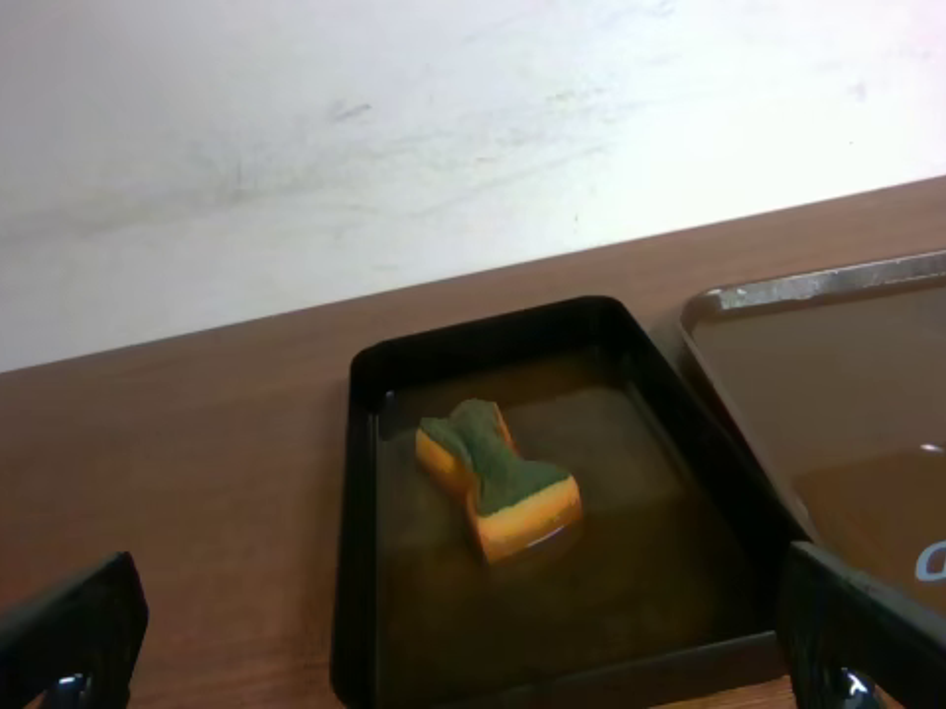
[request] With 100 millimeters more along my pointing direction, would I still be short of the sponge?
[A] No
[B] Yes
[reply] B
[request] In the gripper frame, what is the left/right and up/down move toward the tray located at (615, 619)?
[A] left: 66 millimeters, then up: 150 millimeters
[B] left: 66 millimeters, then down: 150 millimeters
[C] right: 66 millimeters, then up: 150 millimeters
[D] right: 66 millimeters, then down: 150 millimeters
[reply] D
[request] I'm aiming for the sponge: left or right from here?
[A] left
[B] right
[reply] B
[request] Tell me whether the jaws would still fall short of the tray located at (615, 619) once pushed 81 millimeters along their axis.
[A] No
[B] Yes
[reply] B
